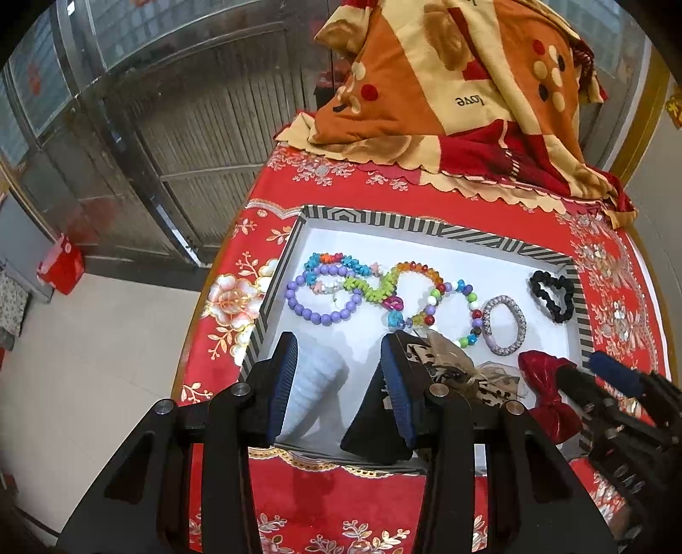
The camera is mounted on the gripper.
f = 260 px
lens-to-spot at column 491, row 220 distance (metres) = 0.302
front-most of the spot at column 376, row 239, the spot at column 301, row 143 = spot at column 376, row 239
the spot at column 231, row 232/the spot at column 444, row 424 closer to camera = spot at column 444, row 424
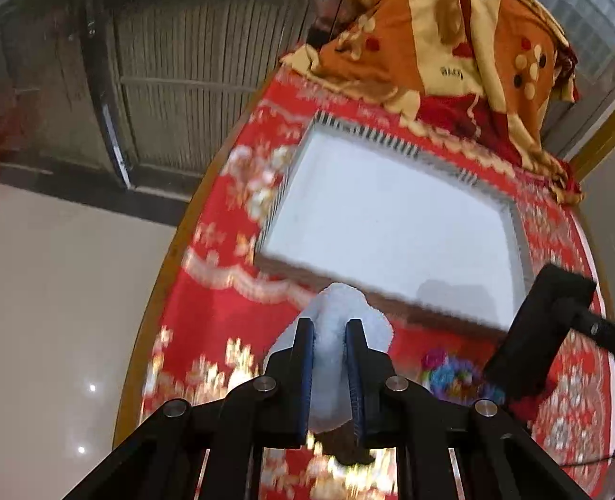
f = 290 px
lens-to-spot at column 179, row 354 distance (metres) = 0.212
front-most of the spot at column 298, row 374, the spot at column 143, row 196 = spot at column 298, row 374
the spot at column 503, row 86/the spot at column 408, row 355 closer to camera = spot at column 408, row 355
